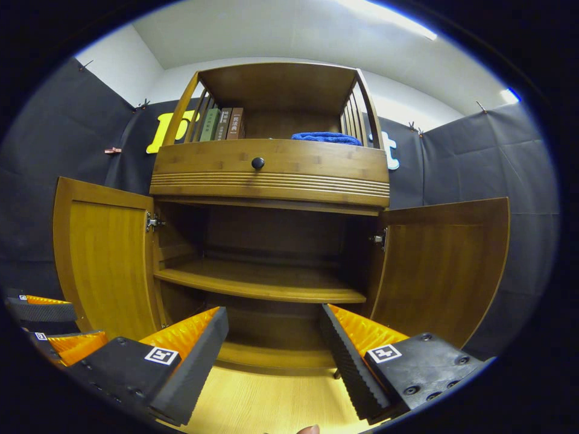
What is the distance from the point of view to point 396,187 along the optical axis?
0.999 meters

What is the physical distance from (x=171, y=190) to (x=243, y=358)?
0.588 m

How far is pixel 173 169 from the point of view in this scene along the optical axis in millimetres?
374

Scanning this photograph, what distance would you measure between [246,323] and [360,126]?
941 millimetres

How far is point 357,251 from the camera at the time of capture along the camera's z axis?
525 mm

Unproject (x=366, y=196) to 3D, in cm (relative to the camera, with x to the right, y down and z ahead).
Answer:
(15.8, -4.7, 37.3)

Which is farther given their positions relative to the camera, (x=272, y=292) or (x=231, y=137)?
(x=231, y=137)

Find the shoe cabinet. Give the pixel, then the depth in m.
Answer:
(271,175), 0.375 m

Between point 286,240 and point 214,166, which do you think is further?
point 286,240

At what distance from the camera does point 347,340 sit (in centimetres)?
8.2

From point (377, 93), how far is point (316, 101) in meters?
0.841

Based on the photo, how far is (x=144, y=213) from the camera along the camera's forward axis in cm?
34.1

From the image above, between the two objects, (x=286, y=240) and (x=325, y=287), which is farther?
(x=286, y=240)

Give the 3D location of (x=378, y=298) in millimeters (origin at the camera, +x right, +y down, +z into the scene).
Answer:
(189, 188, 341)

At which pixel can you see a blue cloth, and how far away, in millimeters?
(327,138), 476 millimeters

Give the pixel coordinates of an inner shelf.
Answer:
(259, 284)

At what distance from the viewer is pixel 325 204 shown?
38.1 cm

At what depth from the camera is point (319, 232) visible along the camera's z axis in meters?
0.743

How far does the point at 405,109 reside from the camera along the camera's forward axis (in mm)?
1087

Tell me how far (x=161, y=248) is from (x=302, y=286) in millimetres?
383
